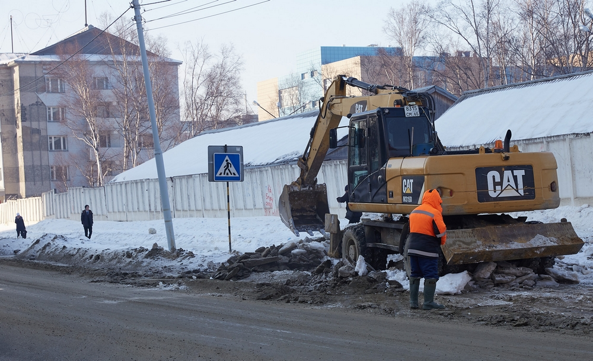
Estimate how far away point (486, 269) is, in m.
9.992
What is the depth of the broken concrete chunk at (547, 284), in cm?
1007.8
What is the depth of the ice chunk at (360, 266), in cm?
1125.8
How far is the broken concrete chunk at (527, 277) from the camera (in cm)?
1003.9
